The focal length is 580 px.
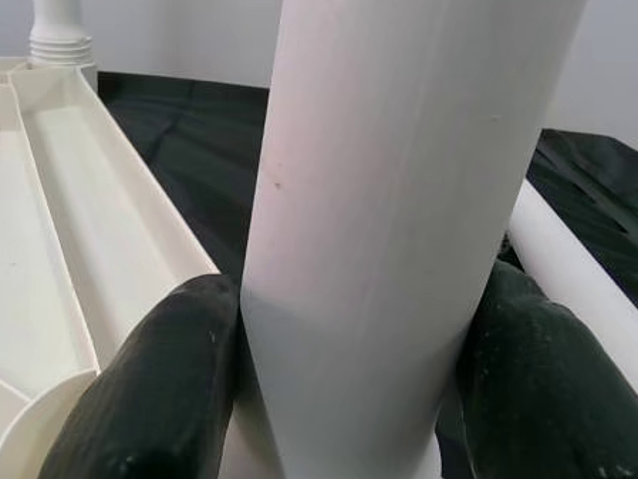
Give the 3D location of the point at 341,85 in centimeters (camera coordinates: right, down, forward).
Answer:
(0.2, -1.7, 6.3)

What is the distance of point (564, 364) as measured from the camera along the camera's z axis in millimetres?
65

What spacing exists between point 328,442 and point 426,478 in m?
0.024

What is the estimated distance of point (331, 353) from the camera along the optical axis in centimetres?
7.3

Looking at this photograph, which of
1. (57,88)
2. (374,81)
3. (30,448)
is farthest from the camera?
(57,88)

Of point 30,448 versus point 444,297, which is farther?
point 30,448

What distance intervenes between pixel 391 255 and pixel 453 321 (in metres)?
0.014

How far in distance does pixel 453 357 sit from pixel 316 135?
0.037 metres

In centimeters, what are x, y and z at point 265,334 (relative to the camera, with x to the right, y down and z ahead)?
(-0.8, 1.3, 7.7)

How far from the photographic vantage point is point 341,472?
8.2cm

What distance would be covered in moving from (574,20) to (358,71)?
2.6 cm

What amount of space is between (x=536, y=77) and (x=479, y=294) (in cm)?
2.9

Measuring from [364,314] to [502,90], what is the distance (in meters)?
0.031

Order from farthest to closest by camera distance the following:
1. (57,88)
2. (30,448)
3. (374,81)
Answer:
(57,88)
(30,448)
(374,81)

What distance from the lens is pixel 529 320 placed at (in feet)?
0.236

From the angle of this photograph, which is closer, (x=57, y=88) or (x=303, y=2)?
(x=303, y=2)

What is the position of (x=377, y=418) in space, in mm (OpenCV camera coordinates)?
(8, 25, 79)

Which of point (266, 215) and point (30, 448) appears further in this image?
point (30, 448)

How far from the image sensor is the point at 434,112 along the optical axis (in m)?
0.063

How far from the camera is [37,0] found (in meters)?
0.412

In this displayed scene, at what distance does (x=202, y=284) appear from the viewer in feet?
0.272

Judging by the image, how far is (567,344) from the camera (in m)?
0.068

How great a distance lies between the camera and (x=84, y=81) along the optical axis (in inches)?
16.55
